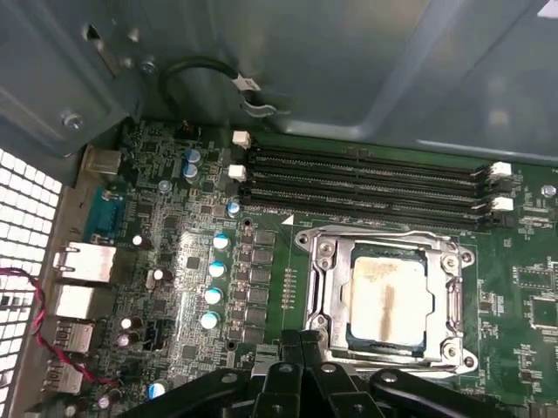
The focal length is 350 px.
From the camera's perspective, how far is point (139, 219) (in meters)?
0.194

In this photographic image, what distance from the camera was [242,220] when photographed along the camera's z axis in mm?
196

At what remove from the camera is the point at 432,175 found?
0.673ft

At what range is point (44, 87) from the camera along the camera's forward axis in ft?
0.379

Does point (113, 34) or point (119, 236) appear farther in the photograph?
point (119, 236)

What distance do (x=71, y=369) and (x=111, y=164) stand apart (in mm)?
100

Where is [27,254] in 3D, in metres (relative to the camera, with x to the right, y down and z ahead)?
(-0.102, 0.017, 0.140)

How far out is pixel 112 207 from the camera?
0.619ft

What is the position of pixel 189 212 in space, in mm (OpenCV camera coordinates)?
(-49, 0, 196)

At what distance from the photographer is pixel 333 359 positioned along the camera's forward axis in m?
0.178

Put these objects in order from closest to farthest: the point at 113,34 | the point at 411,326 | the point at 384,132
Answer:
the point at 113,34 < the point at 411,326 < the point at 384,132

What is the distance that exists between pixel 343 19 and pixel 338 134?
0.086 meters

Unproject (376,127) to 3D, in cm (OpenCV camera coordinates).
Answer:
(5.6, -4.8, 19.5)

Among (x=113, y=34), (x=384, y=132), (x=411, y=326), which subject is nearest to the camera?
(x=113, y=34)

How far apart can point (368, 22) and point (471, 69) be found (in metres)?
0.049

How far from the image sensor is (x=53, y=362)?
6.32 inches

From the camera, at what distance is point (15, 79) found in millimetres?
106

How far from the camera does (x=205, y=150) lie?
0.205 meters

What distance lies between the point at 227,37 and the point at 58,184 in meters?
0.099

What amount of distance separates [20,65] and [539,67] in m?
0.185

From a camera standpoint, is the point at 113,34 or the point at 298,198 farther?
the point at 298,198

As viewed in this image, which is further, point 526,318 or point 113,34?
point 526,318

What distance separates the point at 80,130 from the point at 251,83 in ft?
0.258
